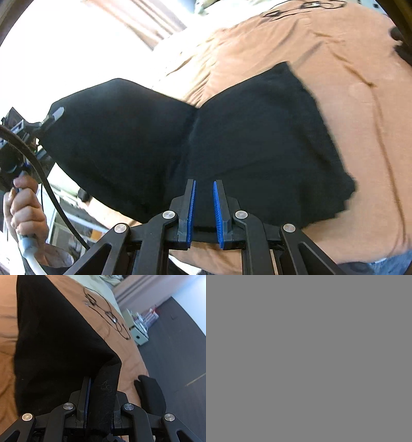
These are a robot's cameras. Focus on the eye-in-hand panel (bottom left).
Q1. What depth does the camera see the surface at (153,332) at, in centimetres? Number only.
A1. 183

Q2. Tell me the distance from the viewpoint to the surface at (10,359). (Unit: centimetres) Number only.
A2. 27

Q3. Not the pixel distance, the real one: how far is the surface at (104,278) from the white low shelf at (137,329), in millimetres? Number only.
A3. 765

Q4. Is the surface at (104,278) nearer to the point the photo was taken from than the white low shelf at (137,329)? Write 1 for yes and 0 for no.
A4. 1

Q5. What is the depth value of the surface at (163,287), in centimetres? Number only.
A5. 151

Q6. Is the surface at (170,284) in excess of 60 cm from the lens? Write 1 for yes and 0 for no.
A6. 1

